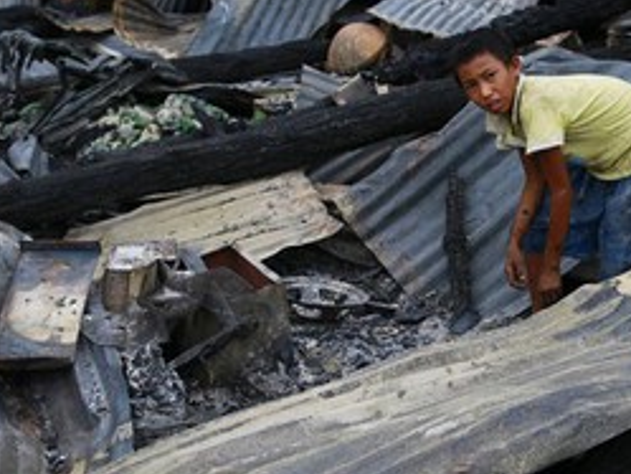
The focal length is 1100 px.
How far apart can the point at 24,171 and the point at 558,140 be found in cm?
317

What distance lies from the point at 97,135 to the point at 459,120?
2.23 metres

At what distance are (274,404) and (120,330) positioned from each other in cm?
113

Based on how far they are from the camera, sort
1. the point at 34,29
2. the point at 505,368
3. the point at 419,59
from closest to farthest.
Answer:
the point at 505,368 < the point at 419,59 < the point at 34,29

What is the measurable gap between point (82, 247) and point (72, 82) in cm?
280

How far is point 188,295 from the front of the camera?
442 cm

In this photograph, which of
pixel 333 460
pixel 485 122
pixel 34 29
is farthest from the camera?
pixel 34 29

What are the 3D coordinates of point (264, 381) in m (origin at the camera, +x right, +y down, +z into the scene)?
(-0.19, 0.56, 4.30)

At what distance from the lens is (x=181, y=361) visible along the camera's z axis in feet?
13.7

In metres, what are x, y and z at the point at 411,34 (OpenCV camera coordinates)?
(0.63, -1.32, 7.12)

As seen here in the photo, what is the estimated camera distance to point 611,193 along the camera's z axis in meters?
4.12

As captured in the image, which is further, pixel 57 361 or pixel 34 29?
pixel 34 29

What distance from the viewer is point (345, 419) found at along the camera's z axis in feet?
9.75

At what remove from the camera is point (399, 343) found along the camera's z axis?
4655 millimetres

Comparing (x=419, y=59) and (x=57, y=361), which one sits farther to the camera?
(x=419, y=59)

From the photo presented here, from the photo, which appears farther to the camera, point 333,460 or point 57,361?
point 57,361

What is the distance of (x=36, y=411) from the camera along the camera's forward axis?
12.5 ft

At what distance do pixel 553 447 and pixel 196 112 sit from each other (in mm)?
4357

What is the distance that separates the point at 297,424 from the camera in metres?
3.03

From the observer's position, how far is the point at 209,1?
8.88 meters

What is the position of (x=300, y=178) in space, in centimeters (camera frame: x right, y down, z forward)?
(-7, -30, 566)

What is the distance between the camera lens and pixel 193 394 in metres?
4.21

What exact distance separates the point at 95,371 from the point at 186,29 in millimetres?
4968
